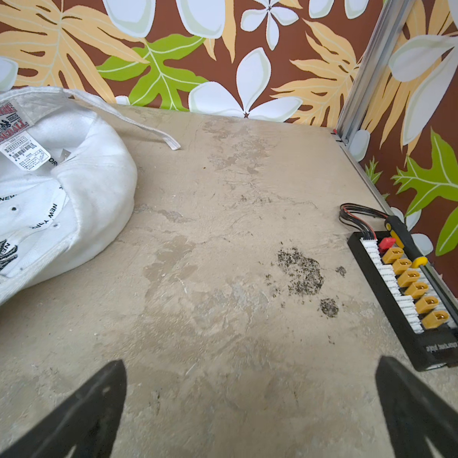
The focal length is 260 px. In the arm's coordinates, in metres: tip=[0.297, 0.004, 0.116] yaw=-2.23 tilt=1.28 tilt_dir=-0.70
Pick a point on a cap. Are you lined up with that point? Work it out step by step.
Cap: at (3, 190)
Going straight down, the gripper lands at: (225, 437)
Offset right in the image: about -0.252 m
Offset up in the image: about 0.186 m
Image right, in the arm's axes = (cos(yaw), sin(yaw)) = (cos(-2.23), sin(-2.23)) = (-0.612, -0.790)
Image up, in the arm's axes = (-sin(yaw), cos(yaw)) = (0.790, -0.612)
Move = offset right * image right + offset up * image up = -0.252 * (-0.612, -0.790) + 0.186 * (0.790, -0.612) = (0.301, 0.085) m
Target = tip + move = (0.297, 0.004) + (0.301, 0.085) = (0.598, 0.089) m
Distance to move = sqrt(0.301^2 + 0.085^2) = 0.313 m
Lined up (within 0.02 m)? 0.313 >= 0.02, so no
